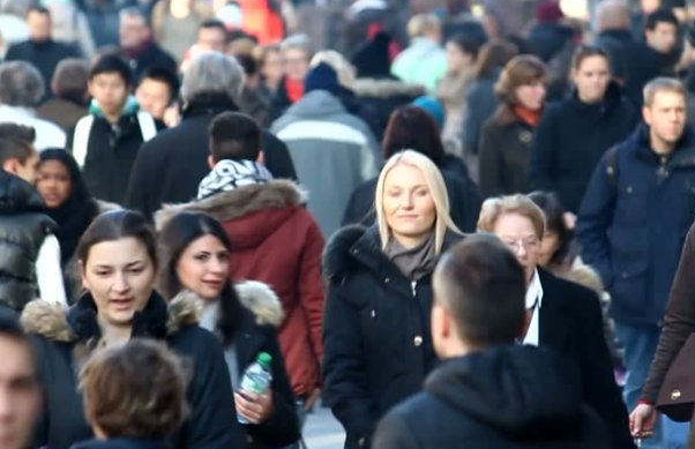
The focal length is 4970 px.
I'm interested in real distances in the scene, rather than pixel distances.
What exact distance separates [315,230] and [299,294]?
263 mm

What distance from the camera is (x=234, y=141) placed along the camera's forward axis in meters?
19.9

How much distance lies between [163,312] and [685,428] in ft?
23.0

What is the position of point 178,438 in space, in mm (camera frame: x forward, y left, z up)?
(12969, 441, -557)

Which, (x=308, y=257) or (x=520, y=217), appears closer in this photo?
(x=520, y=217)

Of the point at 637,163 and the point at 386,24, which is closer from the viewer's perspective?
the point at 637,163

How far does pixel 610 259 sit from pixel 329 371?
885 cm

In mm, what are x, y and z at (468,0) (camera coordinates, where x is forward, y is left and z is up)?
(53186, -1291, 2396)

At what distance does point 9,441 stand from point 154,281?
5177mm

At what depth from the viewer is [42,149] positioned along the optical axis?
2328cm

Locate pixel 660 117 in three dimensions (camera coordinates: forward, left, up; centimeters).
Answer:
(2353, -148, 51)

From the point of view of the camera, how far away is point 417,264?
607 inches

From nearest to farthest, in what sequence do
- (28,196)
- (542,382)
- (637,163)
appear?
(542,382)
(28,196)
(637,163)

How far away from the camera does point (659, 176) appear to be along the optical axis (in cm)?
2358

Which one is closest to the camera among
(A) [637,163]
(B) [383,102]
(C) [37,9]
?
(A) [637,163]

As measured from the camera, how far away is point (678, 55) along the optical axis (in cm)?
3785

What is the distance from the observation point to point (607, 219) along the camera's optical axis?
79.2ft

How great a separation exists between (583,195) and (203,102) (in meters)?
4.78

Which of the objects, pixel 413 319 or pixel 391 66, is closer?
pixel 413 319

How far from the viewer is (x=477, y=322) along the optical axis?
34.2 ft

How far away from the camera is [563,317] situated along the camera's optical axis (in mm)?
14900

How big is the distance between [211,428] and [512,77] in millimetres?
15662

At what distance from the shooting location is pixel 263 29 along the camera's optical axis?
53.7 m
